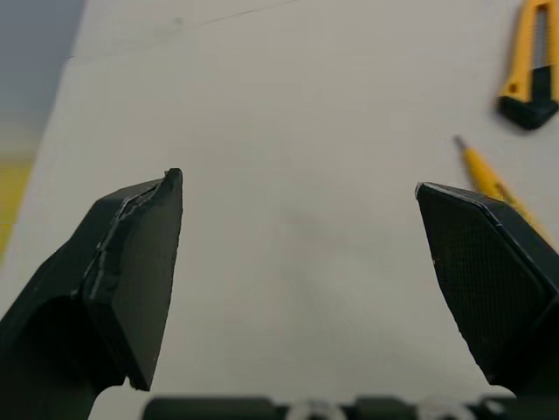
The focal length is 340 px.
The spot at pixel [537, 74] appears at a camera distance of 25 cm.
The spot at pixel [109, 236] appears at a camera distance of 6 cm.
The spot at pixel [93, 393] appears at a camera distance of 6 cm.
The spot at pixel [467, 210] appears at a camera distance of 7 cm.
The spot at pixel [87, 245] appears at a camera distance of 6 cm.
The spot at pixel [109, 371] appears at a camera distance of 6 cm.
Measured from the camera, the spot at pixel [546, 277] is 6 cm away.
